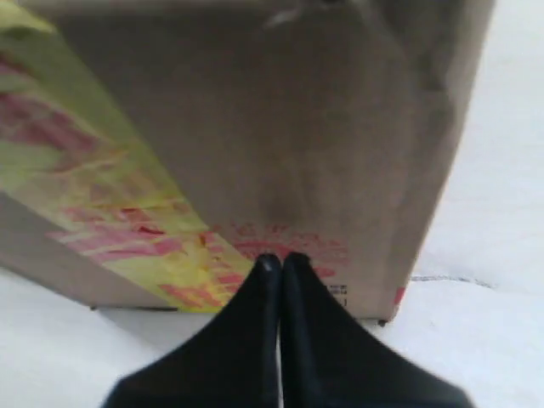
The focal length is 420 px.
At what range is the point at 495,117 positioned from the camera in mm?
296

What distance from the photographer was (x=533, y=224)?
0.831 ft

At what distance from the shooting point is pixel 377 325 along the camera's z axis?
0.23 meters

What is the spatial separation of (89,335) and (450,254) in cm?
21.9

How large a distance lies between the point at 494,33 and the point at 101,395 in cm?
37.4

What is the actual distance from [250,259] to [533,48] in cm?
30.4

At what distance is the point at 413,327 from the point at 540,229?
99 mm

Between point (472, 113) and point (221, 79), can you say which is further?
point (472, 113)

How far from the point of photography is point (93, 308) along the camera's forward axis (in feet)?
0.84

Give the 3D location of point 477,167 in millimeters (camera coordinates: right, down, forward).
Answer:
(136, -13, 277)

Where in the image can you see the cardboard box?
(280, 128)

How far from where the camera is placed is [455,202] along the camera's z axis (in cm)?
26.6

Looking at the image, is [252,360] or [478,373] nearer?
[252,360]

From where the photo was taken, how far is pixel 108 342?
247 millimetres

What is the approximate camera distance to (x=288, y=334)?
0.291 feet

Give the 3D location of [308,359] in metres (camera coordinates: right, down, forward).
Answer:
(0.006, 0.026, 0.065)

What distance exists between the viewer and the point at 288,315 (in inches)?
3.54

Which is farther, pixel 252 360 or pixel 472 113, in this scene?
pixel 472 113
